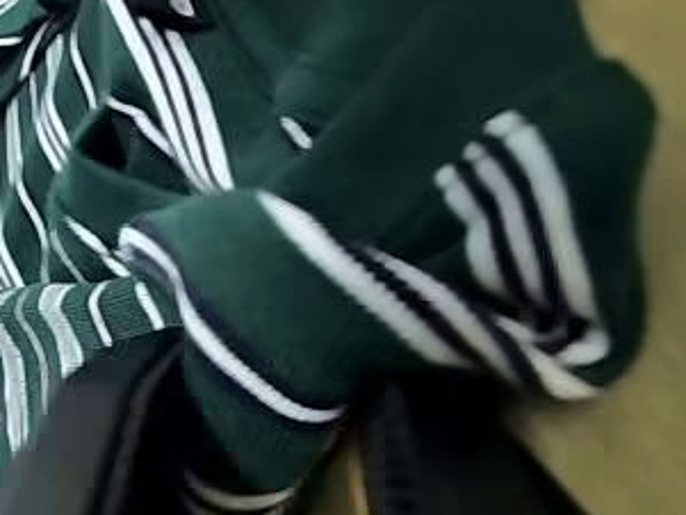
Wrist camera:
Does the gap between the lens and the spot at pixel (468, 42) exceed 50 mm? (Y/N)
Y

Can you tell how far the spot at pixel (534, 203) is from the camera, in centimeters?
7.7

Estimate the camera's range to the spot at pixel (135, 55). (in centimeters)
12.8

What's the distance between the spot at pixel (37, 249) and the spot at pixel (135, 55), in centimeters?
7.3

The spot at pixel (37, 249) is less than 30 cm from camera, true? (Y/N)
Y

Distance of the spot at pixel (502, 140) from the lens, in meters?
0.079

